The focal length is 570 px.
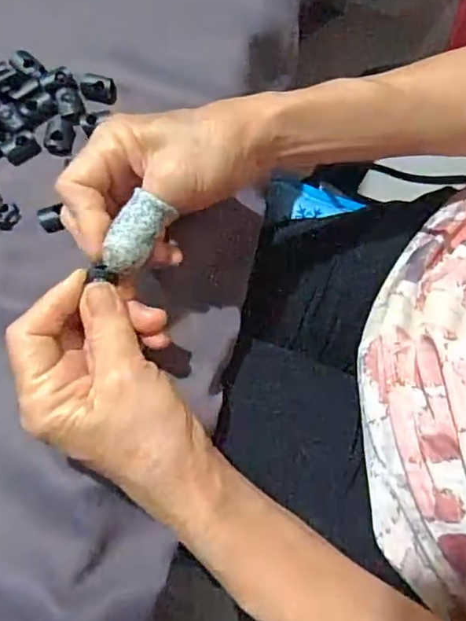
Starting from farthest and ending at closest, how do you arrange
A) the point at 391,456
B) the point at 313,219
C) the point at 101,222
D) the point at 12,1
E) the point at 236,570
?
the point at 313,219 → the point at 12,1 → the point at 391,456 → the point at 101,222 → the point at 236,570

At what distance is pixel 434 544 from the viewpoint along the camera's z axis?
338 mm

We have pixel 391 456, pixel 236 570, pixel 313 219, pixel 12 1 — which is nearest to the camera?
pixel 236 570

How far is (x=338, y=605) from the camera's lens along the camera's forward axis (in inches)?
10.58

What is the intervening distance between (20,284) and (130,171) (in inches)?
3.73

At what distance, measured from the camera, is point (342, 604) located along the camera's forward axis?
0.887 feet

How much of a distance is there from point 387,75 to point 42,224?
225 mm

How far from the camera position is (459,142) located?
34.4 centimetres

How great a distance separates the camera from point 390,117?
0.320 m

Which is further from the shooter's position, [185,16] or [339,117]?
[185,16]

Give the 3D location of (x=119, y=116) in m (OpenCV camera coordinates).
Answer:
(-0.059, -0.104, 0.297)

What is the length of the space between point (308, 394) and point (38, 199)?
22.0cm

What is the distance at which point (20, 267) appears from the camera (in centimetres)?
34.4

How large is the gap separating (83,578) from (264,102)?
0.257 metres

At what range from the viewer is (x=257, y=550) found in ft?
0.891

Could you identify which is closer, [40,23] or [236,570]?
[236,570]

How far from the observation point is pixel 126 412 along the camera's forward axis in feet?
0.874

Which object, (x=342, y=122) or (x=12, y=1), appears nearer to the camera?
(x=342, y=122)

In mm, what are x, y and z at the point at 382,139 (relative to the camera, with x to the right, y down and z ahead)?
(92, -106, 330)

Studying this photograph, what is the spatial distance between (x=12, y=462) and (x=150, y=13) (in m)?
0.299

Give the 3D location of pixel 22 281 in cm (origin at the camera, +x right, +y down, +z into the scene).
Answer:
(-11.6, -2.0, 34.2)

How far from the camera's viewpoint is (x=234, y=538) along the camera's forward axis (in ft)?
0.890

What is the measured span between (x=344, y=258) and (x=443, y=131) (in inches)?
5.06
